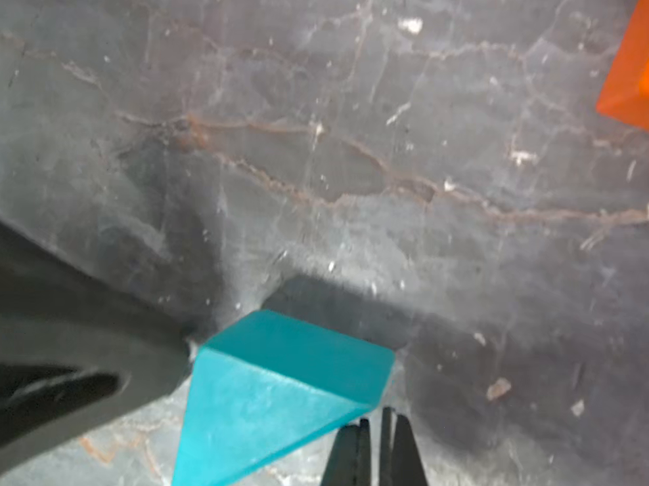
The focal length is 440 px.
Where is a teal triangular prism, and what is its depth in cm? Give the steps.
Position in the image: (286, 377)
Opposite edges: (226, 330), (290, 451)
Size in the image = √((290 - 226)² + (451 - 330)²) = 137 px
Real size ≈ 3.1 cm
Depth = focal length · real size / size in the image = 440 · 3.1 / 137 = 10.0 cm
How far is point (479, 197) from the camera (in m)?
0.112
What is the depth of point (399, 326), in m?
0.119
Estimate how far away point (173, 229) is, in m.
0.132
